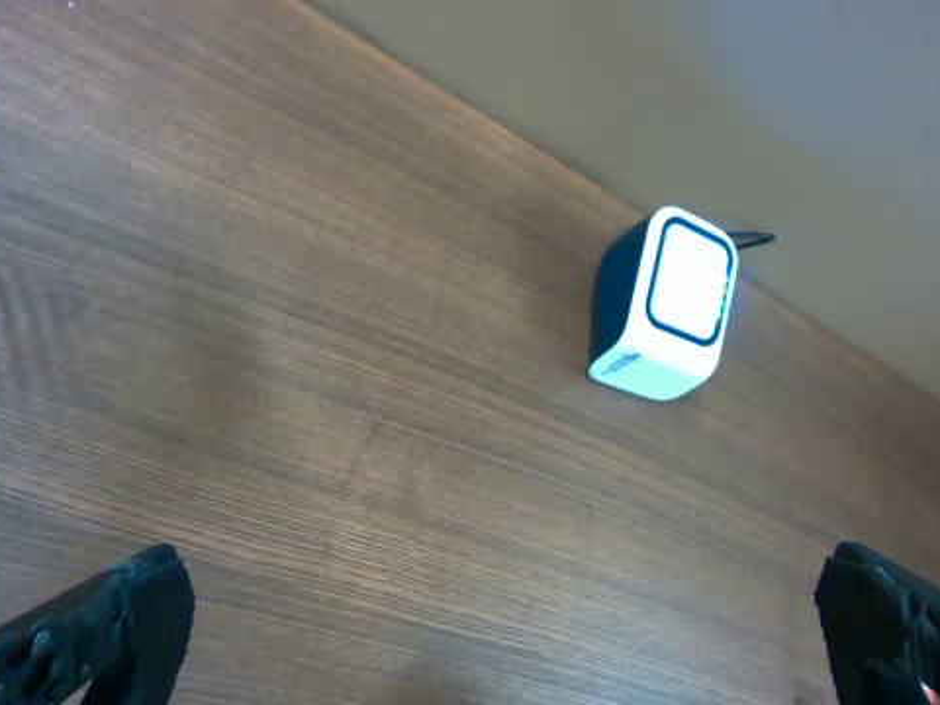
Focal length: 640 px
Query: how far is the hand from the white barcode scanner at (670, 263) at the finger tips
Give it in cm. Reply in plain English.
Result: Around 39.2 cm, I'd say.
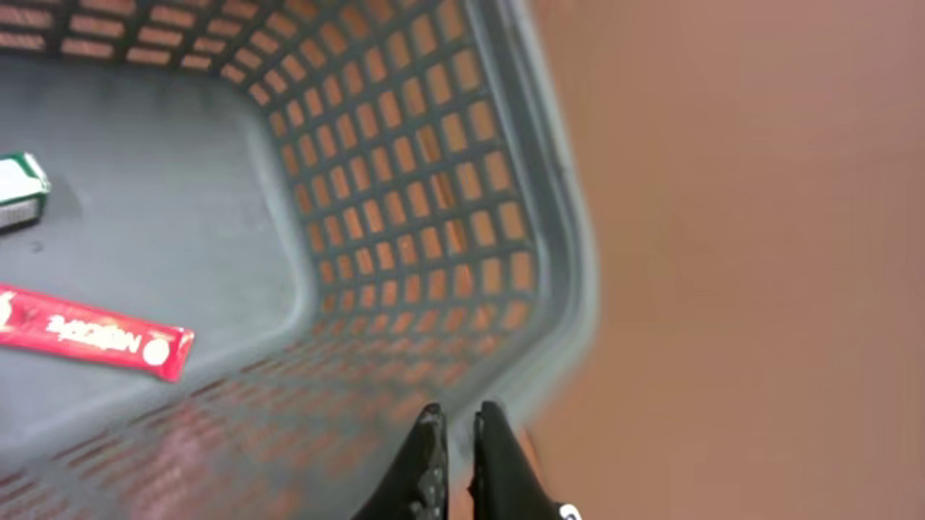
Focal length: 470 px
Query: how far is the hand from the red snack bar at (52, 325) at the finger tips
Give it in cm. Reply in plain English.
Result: Around 27.4 cm, I'd say.
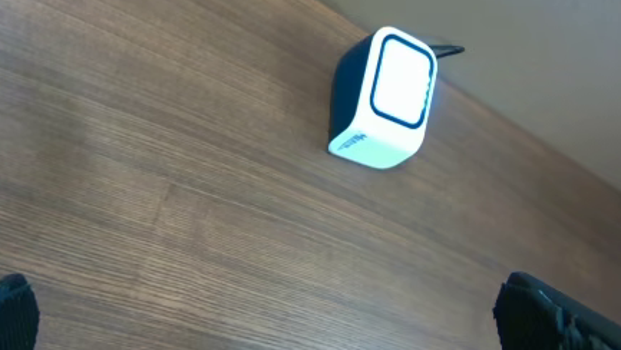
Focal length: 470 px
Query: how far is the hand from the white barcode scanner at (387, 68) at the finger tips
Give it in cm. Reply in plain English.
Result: Around 39.1 cm, I'd say.
